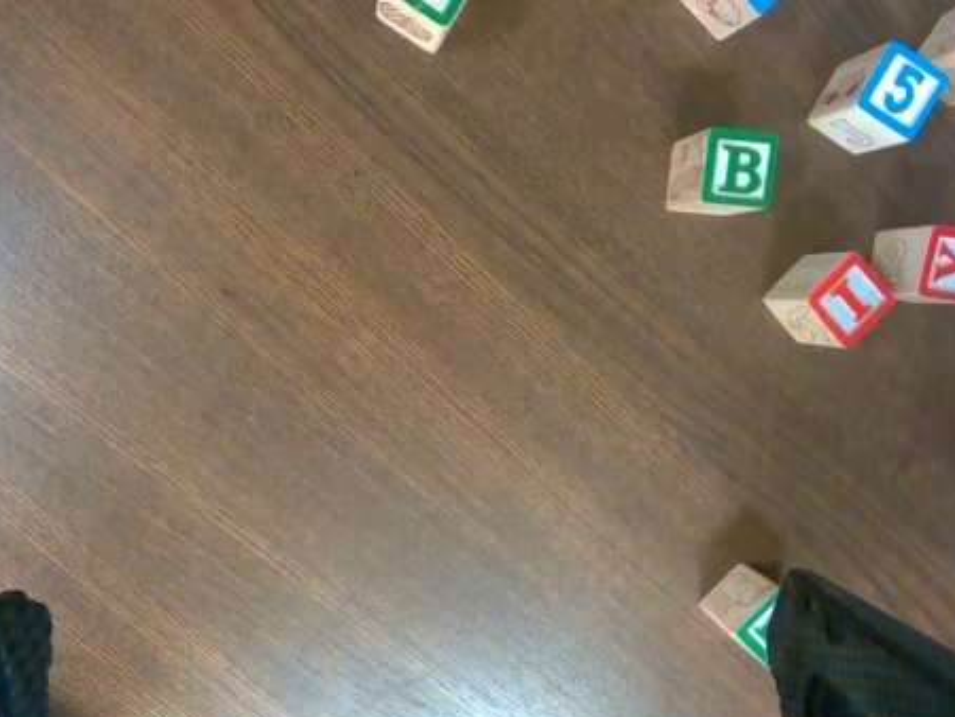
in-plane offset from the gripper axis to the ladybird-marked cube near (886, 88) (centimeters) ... right by 20.3, up by 5.8
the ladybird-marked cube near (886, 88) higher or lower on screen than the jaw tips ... higher
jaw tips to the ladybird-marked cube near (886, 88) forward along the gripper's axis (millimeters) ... 232
